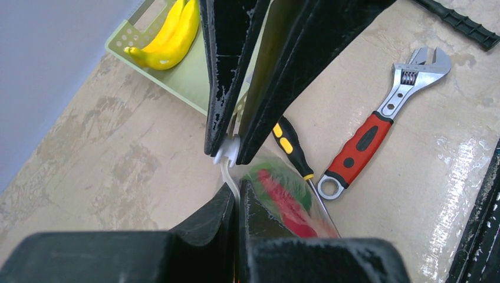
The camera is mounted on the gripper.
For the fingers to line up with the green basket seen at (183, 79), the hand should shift 12 centimetres left.
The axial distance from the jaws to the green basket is 31 centimetres.
